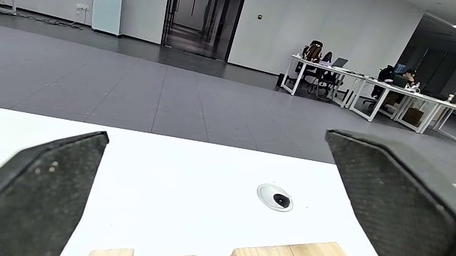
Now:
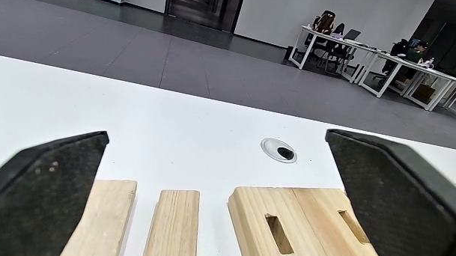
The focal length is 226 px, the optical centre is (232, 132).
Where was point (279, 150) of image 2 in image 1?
[275, 197]
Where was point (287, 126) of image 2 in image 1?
[282, 167]
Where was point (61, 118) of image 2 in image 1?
hidden
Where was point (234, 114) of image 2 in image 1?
[230, 158]
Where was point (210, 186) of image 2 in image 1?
[207, 245]
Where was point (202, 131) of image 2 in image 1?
[199, 180]
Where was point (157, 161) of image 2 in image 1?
[154, 219]
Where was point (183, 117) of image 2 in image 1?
[179, 166]
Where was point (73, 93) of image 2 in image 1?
hidden
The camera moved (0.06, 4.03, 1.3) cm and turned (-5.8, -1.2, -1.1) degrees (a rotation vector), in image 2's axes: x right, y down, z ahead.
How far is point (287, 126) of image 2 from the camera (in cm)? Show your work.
In image 1: (282, 167)
Lens distortion: small
With the camera's turn undone = (282, 167) rotated by (5.8, 1.2, 1.1) degrees = (286, 145)
Parallax in y = 145 - 126 = 19 px
Pixels from centre = 145 - 132 = 13 px
Depth = (focal length * move down - pixels from centre * move ahead) / parallax = (226 * 4.03 - 13 * 1.3) / 19 = (910.78 - 16.9) / 19 = 893.88 / 19 = 47.0 cm
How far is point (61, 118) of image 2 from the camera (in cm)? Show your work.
In image 1: hidden, so can't triangulate
Estimated depth ~ 28.8 cm
